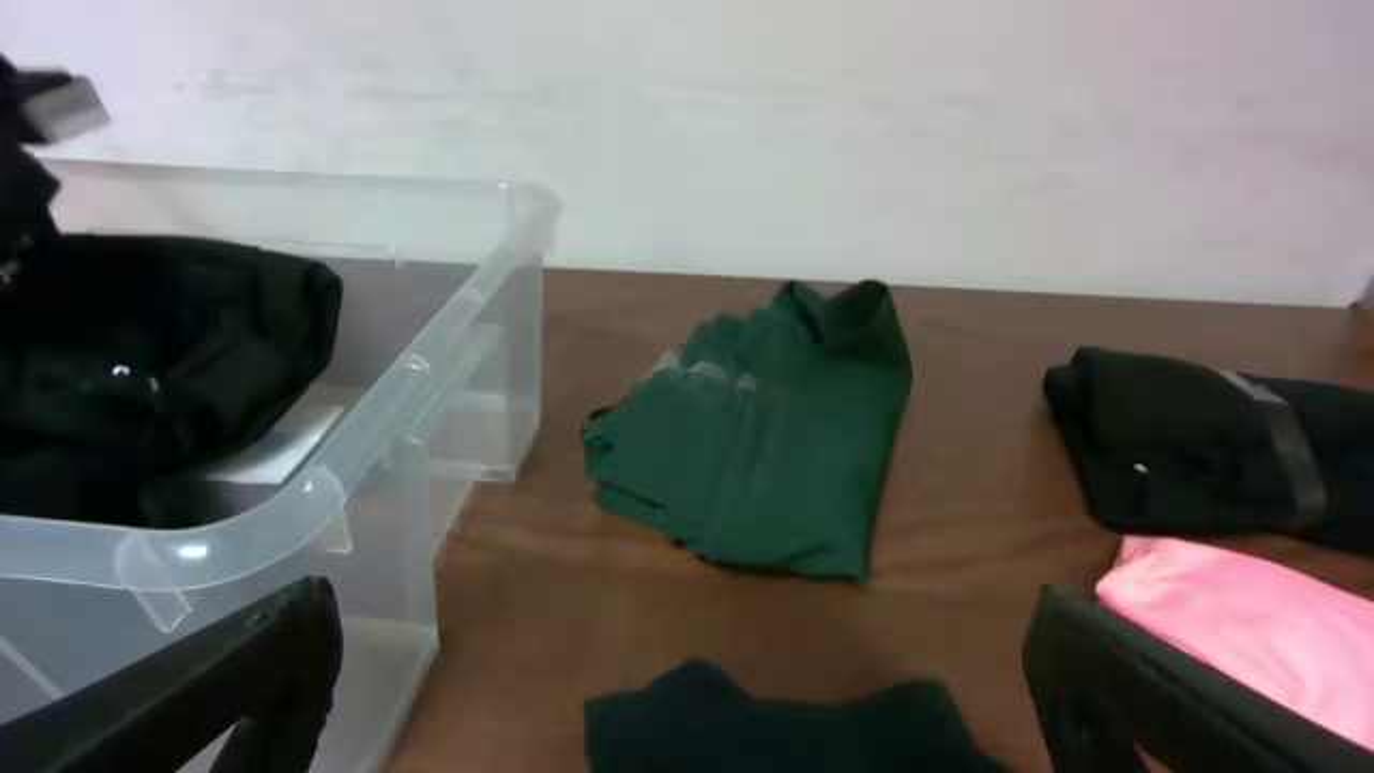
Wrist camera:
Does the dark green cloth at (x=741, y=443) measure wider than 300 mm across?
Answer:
No
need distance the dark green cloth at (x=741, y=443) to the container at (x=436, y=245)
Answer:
Around 203 mm
